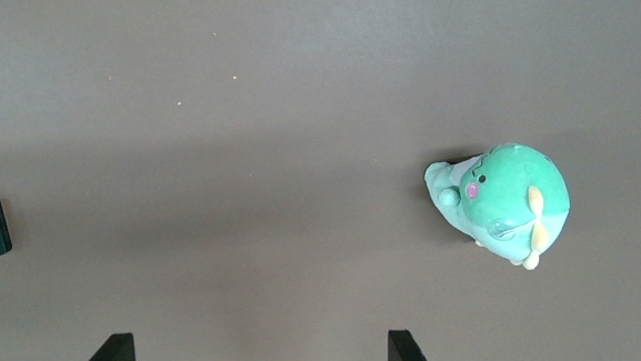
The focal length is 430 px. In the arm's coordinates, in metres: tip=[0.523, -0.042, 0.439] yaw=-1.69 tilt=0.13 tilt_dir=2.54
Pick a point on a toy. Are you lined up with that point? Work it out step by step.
Toy: pixel (506, 197)
Spot straight below the gripper: (298, 152)
Offset right in the image ≈ 0.208 m
Offset up in the image ≈ -0.016 m
Image right, in the arm's axes = (cos(yaw), sin(yaw)) = (cos(-1.69), sin(-1.69)) = (-0.119, -0.993)
Image up, in the arm's axes = (-sin(yaw), cos(yaw)) = (0.993, -0.119)
Move = offset right * image right + offset up * image up = 0.208 * (-0.119, -0.993) + (-0.016) * (0.993, -0.119) = (-0.041, -0.205) m
Target = tip + move = (0.523, -0.042) + (-0.041, -0.205) = (0.482, -0.247) m
Distance to move = sqrt((-0.041)^2 + (-0.205)^2) = 0.209 m
Lined up (within 0.02 m)? 0.209 >= 0.02, so no
